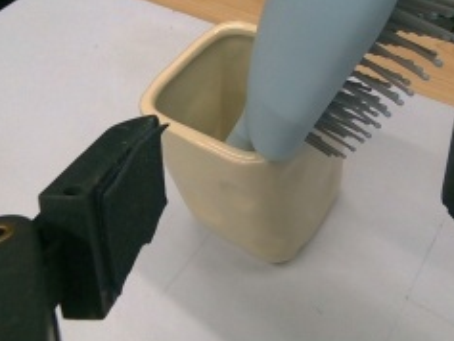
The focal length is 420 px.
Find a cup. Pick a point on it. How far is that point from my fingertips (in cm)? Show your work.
Where the fingertips would meet: at (304, 156), depth: about 11.2 cm
Cup: at (249, 181), depth: about 17.6 cm
Ahead = object depth - fingertip depth = 17.6 - 11.2 = 6.4 cm
Right of the fingertips: about -1.8 cm
Down from the fingertips: about 1.4 cm
Distance = sqrt(ahead^2 + right^2 + down^2) = sqrt(6.4^2 + (-1.8)^2 + 1.4^2) = 6.8 cm
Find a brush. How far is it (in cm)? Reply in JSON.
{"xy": [336, 18], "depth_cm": 9.5}
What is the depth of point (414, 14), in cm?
10.6
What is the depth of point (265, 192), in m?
0.181
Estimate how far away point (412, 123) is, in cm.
30.8
